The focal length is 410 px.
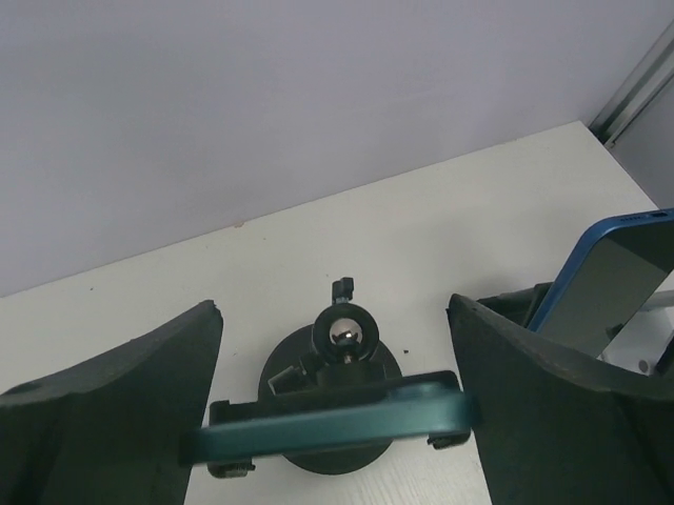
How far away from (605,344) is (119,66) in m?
0.351

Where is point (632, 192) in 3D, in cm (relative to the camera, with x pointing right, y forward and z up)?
(31.0, 42.8, 7.0)

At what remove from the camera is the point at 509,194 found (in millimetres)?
421

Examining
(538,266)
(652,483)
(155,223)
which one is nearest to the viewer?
(652,483)

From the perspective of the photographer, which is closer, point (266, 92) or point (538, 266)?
point (266, 92)

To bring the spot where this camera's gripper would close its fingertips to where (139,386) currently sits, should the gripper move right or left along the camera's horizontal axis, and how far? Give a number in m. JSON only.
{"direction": "left", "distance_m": 0.042}

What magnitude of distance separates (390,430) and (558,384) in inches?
1.63

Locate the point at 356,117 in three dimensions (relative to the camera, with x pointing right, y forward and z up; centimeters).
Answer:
(1.5, 33.6, 11.5)

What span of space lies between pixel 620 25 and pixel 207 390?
0.453m

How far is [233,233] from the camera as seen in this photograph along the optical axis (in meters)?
0.389

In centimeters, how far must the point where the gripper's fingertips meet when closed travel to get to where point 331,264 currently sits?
22.9

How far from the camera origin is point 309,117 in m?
0.316

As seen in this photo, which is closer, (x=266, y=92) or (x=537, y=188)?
(x=266, y=92)

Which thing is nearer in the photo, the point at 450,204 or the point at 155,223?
the point at 155,223

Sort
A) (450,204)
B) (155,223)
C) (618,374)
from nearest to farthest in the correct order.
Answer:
1. (618,374)
2. (155,223)
3. (450,204)

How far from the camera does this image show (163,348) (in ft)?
0.332

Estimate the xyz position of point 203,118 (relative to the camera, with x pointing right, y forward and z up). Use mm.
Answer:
(-92, 279, 95)

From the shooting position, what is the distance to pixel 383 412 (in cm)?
10.1

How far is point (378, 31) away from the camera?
274mm

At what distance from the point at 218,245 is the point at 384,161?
0.178 meters

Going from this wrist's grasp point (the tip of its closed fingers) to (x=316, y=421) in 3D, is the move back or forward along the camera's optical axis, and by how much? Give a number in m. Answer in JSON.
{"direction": "back", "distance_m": 0.048}

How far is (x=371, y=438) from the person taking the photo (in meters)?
0.099

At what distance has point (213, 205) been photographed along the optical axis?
0.358 m

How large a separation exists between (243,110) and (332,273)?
15.8 centimetres

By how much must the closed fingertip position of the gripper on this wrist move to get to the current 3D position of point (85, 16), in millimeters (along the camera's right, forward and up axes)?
(-123, 52, 137)

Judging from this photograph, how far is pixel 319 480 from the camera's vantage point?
297mm

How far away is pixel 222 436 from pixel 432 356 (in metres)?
0.265
